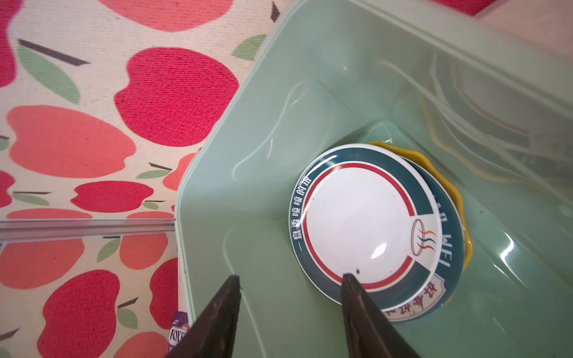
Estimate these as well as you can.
The surface at <185, 211> closer than 30 centimetres to the lens? Return a boolean.
Answer:
True
Depth reading at the surface at <273, 313>? In cm, please. Number only.
Answer:
21
Can you see whether the surface at <422, 163> or the surface at <297, 229> is farther from the camera?
Answer:
surface at <297, 229>
distance from camera to the surface at <337, 70>? In cm, please. Number only.
Answer:
18
camera to the surface at <349, 332> distance pls
In cm, please. Number only.
Answer:
7
Length of the straight line joining the surface at <349, 332> and the surface at <185, 211>? In cm, please. Number only.
Answer:
20
Would the surface at <132, 109> be more than 50 centimetres from the camera in this shot? Return a boolean.
Answer:
False
